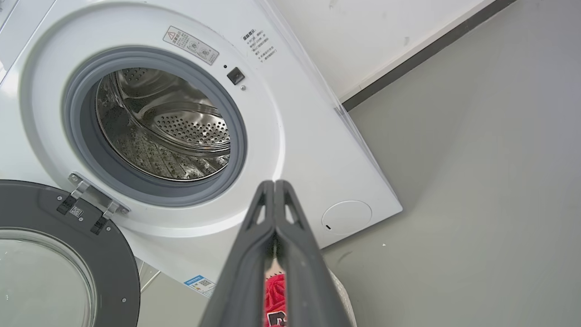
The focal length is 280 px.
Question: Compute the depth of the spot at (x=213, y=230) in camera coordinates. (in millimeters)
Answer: 637 millimeters

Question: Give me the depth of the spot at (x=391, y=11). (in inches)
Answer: 37.4 inches

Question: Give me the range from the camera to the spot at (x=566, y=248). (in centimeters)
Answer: 44.4 centimeters

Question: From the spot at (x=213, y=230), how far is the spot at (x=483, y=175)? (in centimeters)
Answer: 61.2 centimeters

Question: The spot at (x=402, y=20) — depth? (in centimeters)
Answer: 96.8 centimeters

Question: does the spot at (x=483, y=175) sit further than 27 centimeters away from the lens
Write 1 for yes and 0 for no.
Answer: 1

